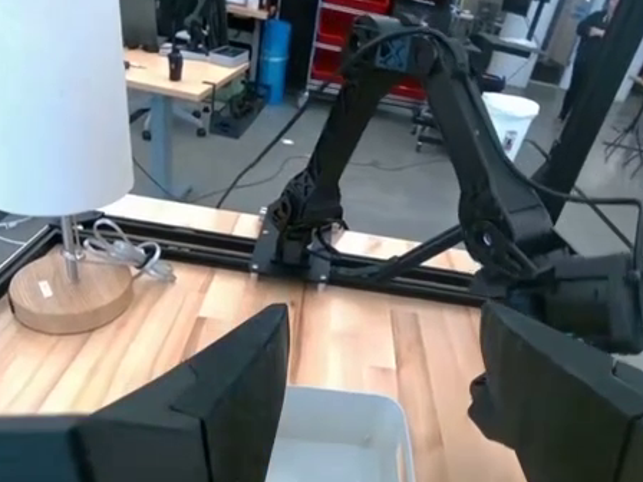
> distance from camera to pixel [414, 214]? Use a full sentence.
The depth of pixel [414, 214] is 2.93 meters.
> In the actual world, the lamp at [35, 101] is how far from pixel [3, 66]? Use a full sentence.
A string stretched from the lamp at [35, 101] to pixel [3, 66] would measure 0.03 meters.
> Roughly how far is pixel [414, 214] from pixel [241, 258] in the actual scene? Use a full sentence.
Pixel [414, 214] and pixel [241, 258] sit about 2.30 meters from each other.
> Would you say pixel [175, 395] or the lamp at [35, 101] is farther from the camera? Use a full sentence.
Of pixel [175, 395] and the lamp at [35, 101], the one with the larger depth is the lamp at [35, 101].
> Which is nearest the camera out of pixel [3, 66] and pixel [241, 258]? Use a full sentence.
From the camera's viewpoint, the closer of pixel [3, 66] and pixel [241, 258] is pixel [3, 66].
